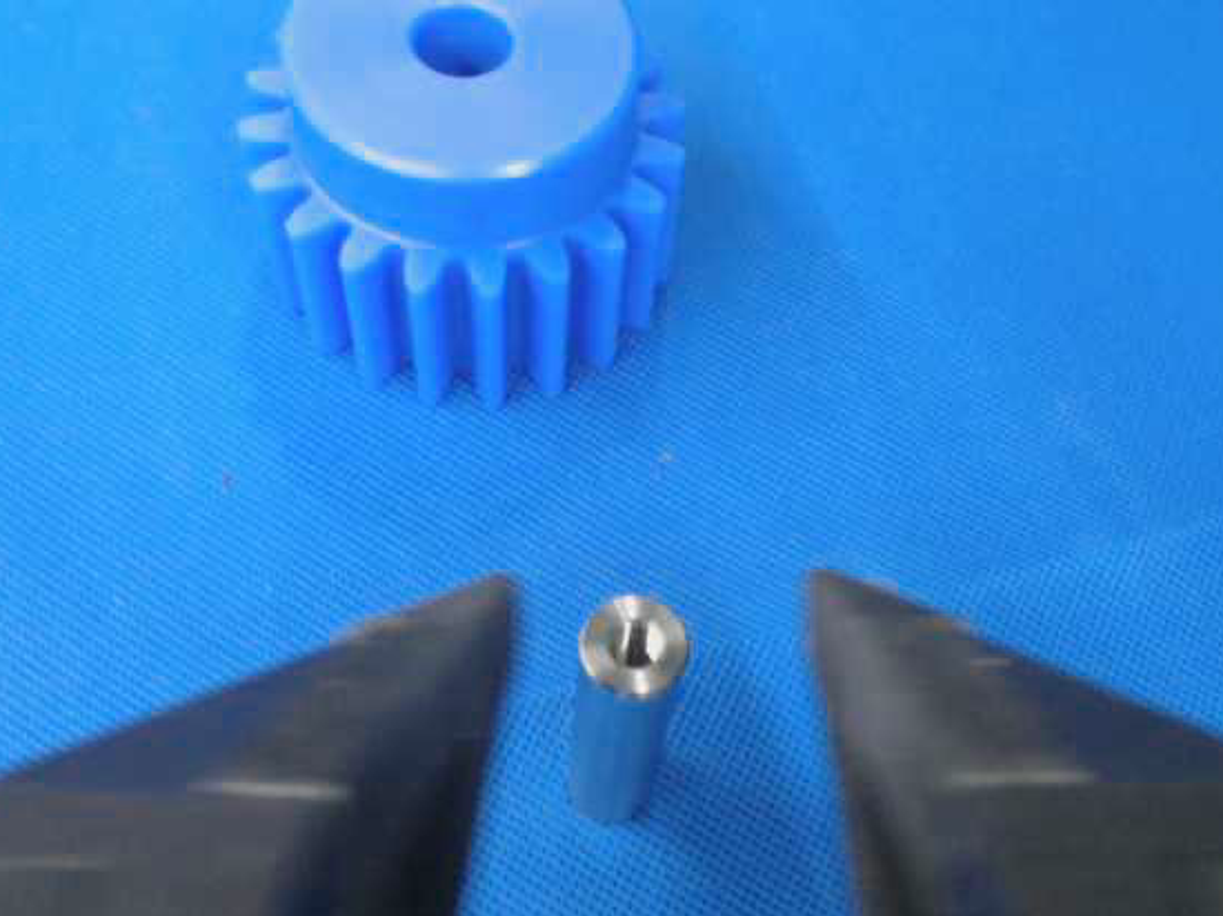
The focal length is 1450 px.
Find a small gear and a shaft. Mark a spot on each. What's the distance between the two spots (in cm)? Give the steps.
Small gear: pixel (465, 190), depth: about 19.4 cm
Shaft: pixel (625, 705), depth: about 15.3 cm
Offset in the image plane: about 6.9 cm
Depth offset = 19.4 - 15.3 = 4.1 cm
Straight-line distance = sqrt(offset in the image plane^2 + depth offset^2) = sqrt(6.9^2 + 4.1^2) = 8.0 cm
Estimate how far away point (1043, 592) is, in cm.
21.5
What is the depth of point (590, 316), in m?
0.216
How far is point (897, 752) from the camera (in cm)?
11.7
